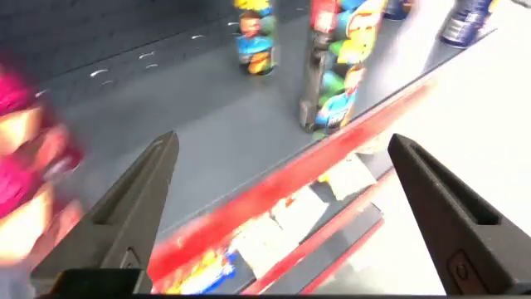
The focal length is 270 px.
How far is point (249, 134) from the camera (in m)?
0.370
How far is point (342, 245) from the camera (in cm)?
108.5
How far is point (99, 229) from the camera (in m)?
0.073
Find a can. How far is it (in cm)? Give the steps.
Pixel: (257, 24)
Edge pixels: (235, 38), (274, 37)
Apparent span = sqrt((274 - 235)^2 + (38 - 37)^2) = 39 px
Physical span ≈ 6.0 cm
Distance from the camera = focal length * physical span / apparent span = 270 * 6.0 / 39 = 41.5 cm
